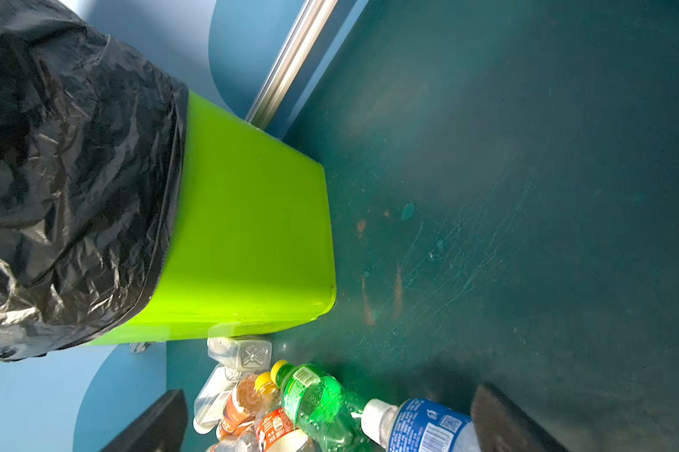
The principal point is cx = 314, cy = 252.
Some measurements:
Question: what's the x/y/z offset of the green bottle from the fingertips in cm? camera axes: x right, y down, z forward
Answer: (0.5, 11.5, 20.1)

